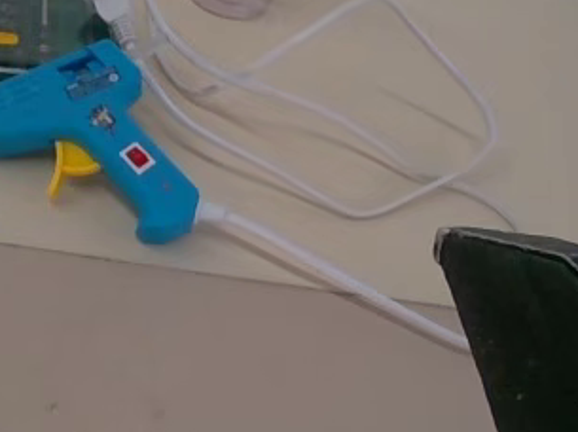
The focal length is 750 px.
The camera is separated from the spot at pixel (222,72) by 466 millimeters.
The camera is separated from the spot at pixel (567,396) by 80 millimeters.
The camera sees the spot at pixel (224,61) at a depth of 479 millimeters.
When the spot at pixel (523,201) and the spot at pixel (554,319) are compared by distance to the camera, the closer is the spot at pixel (554,319).
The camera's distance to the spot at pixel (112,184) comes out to 362 millimeters.
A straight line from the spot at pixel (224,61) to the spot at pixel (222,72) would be 17 millimeters long.
